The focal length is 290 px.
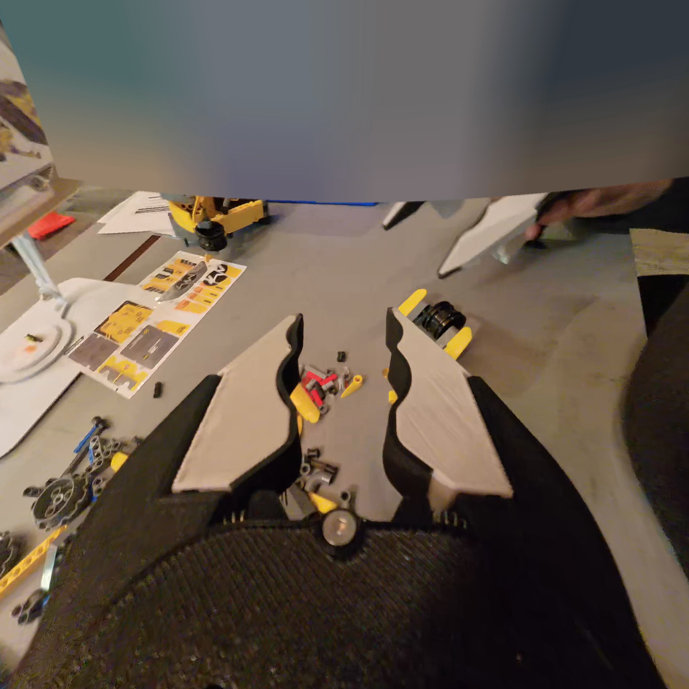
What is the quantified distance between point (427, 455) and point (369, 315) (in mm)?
223

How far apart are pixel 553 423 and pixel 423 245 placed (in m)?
0.217

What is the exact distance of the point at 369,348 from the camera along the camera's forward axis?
0.263m

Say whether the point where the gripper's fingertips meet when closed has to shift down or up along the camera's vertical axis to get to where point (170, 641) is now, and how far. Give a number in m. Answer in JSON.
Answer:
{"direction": "down", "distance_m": 0.055}

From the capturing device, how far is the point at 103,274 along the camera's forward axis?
41.0 centimetres

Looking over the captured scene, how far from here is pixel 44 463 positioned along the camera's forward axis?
0.827ft

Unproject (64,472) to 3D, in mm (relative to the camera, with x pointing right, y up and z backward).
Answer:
(-230, -105, -237)

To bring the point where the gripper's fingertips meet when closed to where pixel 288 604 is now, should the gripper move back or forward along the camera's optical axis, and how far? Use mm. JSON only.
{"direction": "back", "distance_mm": 110}

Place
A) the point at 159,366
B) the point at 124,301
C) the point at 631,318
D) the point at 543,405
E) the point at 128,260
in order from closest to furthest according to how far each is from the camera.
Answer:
1. the point at 543,405
2. the point at 631,318
3. the point at 159,366
4. the point at 124,301
5. the point at 128,260

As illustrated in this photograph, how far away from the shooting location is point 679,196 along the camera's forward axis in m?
0.226

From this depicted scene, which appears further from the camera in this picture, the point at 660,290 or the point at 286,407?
the point at 660,290

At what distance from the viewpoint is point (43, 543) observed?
20.5cm

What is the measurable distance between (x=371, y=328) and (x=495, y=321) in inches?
4.32

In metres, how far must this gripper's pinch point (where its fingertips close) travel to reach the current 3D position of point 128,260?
0.424

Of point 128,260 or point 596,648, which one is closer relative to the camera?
point 596,648

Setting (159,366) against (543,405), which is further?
(159,366)

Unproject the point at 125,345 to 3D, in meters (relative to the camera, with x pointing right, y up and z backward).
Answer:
(-0.238, -0.001, -0.315)

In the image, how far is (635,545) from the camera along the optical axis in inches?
6.27

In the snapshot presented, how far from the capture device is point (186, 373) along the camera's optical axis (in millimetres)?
282

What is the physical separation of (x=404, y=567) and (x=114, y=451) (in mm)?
285

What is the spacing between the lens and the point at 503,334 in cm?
24.8

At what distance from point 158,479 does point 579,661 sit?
77 mm

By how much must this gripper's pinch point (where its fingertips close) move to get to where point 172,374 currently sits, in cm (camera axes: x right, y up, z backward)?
(-16.9, -4.4, -13.2)

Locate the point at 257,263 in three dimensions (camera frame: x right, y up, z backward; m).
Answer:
(-0.110, 0.102, -0.364)

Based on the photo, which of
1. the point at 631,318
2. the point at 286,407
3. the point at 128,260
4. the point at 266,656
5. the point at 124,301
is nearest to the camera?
the point at 266,656

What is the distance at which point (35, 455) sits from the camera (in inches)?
10.15
